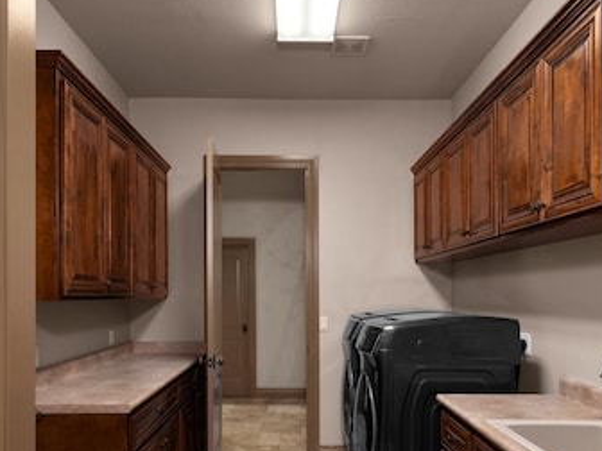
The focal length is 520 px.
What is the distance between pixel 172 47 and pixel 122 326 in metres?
2.01

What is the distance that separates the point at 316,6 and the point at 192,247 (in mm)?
2114

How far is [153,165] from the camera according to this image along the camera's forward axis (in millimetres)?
3778

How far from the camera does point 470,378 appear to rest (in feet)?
8.39

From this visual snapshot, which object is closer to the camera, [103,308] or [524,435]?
[524,435]

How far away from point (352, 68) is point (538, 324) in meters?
2.12

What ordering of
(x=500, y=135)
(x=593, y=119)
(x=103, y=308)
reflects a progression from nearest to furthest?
1. (x=593, y=119)
2. (x=500, y=135)
3. (x=103, y=308)

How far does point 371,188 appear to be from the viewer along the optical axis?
4268mm

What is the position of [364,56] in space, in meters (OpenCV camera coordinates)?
(0.42, -1.10, 3.57)

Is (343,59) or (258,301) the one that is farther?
(258,301)

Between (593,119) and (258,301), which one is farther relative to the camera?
(258,301)

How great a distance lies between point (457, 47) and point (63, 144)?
2459 mm

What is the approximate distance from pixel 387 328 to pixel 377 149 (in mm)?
2035

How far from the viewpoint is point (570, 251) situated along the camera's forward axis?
245cm

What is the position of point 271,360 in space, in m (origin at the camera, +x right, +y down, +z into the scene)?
(-0.38, 1.75, 6.53)

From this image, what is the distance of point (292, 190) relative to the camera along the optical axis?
663 cm

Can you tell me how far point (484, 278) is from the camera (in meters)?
3.51

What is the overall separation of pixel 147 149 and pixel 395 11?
1781mm

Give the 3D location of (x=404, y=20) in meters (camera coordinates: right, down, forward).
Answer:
(0.60, -1.16, 3.14)

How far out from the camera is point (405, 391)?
101 inches

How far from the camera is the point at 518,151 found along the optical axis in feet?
7.42

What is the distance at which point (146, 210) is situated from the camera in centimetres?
356

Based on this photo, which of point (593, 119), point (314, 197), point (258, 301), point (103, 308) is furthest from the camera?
point (258, 301)
